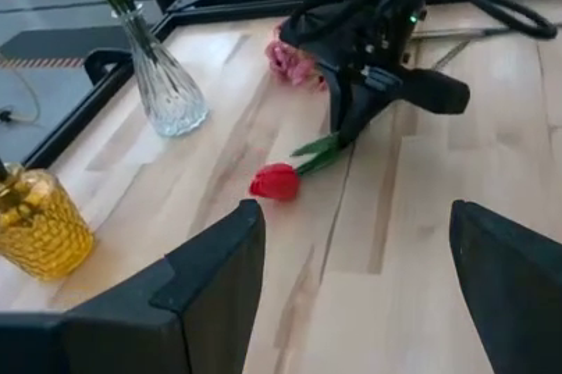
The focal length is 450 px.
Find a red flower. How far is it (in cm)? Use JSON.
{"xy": [276, 184], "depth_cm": 39.7}
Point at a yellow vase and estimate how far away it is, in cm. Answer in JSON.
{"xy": [25, 220], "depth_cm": 35.3}
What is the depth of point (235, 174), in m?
0.45
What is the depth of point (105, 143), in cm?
53.2
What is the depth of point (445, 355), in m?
0.28
